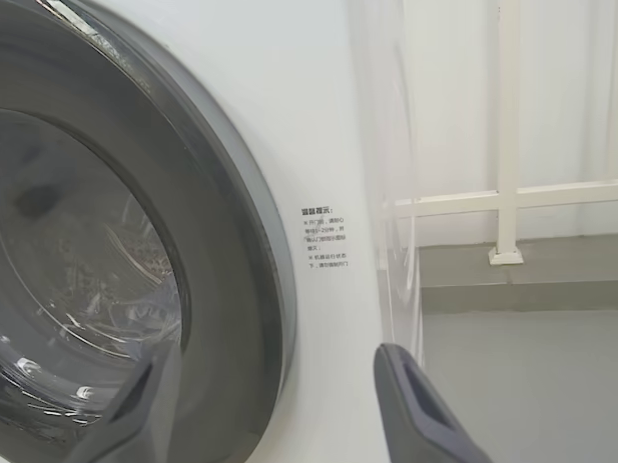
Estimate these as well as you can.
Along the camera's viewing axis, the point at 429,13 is 118.9 cm out.
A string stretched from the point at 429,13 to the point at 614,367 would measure 82.9 cm.
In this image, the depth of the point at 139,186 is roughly 33.7 cm.
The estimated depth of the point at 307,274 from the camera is 37.0 cm.
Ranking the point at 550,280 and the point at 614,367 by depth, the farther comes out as the point at 550,280.
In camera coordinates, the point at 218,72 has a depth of 33.8 cm.
